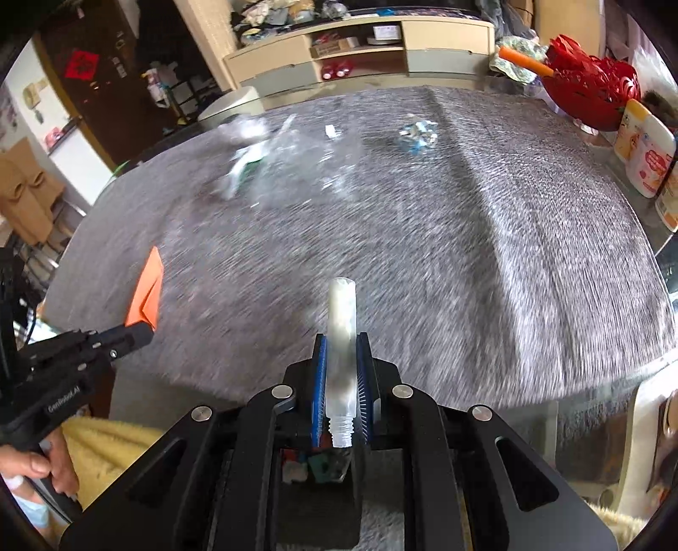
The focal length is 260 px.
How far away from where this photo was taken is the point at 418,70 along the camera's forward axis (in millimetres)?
1009

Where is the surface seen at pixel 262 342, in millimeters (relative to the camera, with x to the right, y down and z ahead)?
(-47, 39, 153)

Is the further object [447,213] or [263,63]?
[263,63]

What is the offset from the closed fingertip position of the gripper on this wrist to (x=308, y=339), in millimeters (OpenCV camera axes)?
(-18, -2, 18)

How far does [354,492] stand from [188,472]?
0.10m

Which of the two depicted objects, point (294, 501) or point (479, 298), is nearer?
point (294, 501)

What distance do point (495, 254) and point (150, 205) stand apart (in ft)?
1.35

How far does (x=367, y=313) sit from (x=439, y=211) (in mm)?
91

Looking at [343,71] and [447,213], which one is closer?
[447,213]

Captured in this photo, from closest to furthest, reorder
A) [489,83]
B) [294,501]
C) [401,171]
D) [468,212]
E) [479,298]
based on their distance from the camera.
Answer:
1. [294,501]
2. [479,298]
3. [468,212]
4. [401,171]
5. [489,83]

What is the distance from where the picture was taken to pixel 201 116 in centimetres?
100.5

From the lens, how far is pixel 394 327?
14.0 cm

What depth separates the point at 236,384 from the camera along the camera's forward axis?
141 millimetres

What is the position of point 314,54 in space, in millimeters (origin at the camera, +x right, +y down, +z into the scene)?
(-134, -1234, 1036)

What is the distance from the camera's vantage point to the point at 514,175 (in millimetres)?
178

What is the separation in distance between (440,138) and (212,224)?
0.24 m

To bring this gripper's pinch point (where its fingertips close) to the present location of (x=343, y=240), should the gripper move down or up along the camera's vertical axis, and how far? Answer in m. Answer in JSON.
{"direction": "up", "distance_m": 0.063}

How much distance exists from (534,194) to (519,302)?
10.9 centimetres

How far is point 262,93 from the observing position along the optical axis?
1217 mm

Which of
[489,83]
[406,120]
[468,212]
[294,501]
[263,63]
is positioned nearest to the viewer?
[294,501]

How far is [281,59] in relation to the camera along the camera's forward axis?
1037mm

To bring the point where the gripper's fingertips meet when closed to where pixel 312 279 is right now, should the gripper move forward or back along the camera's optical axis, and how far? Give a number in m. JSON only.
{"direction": "forward", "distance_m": 0.039}

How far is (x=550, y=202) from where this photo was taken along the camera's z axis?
0.16 meters

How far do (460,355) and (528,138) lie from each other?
259 mm

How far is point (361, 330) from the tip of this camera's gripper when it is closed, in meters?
0.02

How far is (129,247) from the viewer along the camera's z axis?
0.26 meters

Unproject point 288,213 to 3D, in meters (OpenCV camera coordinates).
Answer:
(-0.040, -0.053, 0.205)
